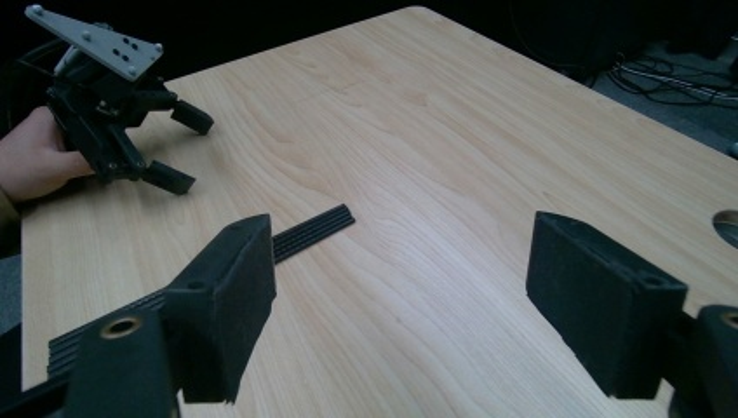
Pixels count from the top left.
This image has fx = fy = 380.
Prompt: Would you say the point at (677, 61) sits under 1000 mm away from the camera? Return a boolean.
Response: false

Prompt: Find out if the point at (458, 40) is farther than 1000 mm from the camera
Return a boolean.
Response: false

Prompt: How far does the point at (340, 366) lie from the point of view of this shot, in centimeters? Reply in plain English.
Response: Along the camera's viewing axis, the point at (340, 366) is 24.9 cm out.

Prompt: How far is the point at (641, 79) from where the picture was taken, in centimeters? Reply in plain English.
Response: In camera coordinates, the point at (641, 79) has a depth of 160.0 cm.

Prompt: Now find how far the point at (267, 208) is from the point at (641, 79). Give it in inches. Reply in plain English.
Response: The distance from the point at (641, 79) to the point at (267, 208) is 73.2 in.

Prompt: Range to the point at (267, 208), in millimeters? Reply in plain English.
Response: In camera coordinates, the point at (267, 208) has a depth of 346 mm.

